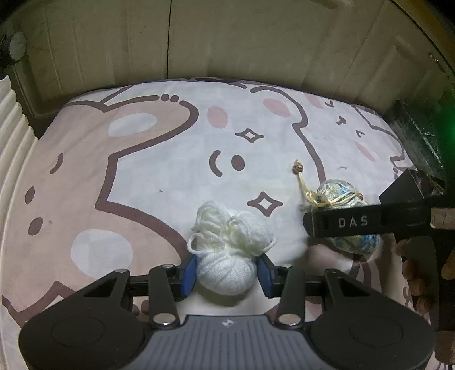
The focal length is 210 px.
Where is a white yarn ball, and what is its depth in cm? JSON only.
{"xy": [226, 239], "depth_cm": 13.8}
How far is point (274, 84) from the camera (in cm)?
35.0
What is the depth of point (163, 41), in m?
0.243
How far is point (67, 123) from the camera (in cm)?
22.9
